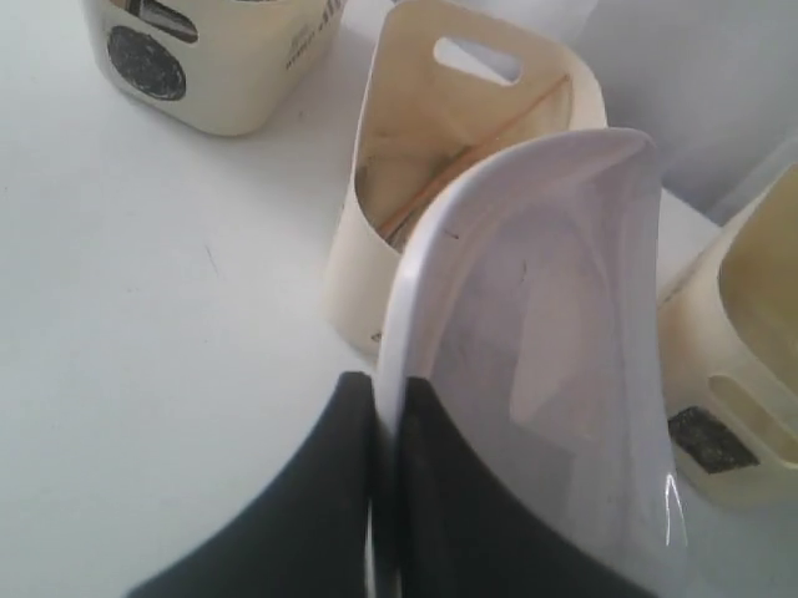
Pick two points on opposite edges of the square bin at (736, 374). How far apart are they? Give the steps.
True size ≈ 21.6 cm
Edge pixels: (728, 222), (728, 505)
Size in pixels = 505 - 222 = 283 px
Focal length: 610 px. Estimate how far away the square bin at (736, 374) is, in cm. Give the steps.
Depth = focal length · true size / size in pixels = 610 · 21.6 / 283 = 46.6 cm
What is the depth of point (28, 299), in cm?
42.8
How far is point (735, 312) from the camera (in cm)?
56.2
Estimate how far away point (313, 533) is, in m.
0.070
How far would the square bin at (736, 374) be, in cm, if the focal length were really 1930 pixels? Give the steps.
Depth = focal length · true size / size in pixels = 1930 · 21.6 / 283 = 147.3 cm
